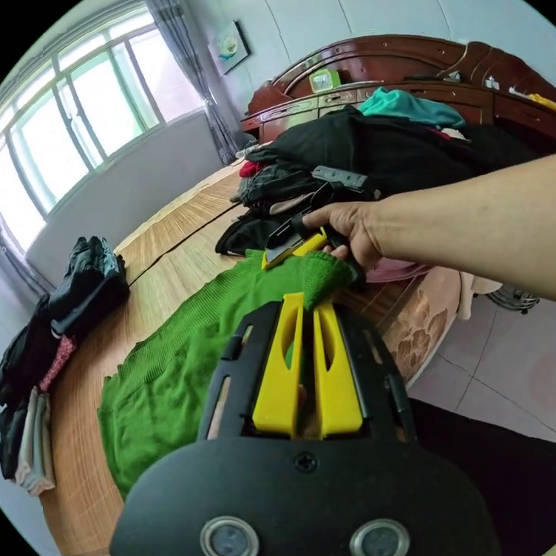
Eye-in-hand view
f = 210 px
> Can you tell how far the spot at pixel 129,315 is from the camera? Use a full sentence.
The spot at pixel 129,315 is at a depth of 580 mm.
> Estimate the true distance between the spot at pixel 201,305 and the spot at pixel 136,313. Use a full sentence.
The real-world distance between the spot at pixel 201,305 and the spot at pixel 136,313 is approximately 320 mm.
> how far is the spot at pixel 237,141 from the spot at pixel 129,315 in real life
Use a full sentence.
The distance of the spot at pixel 129,315 from the spot at pixel 237,141 is about 2531 mm.
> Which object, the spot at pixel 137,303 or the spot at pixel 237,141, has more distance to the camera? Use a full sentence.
Comparing the spot at pixel 137,303 with the spot at pixel 237,141, the object at greater depth is the spot at pixel 237,141.
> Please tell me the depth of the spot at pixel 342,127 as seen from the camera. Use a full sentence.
The camera is separated from the spot at pixel 342,127 by 477 mm.
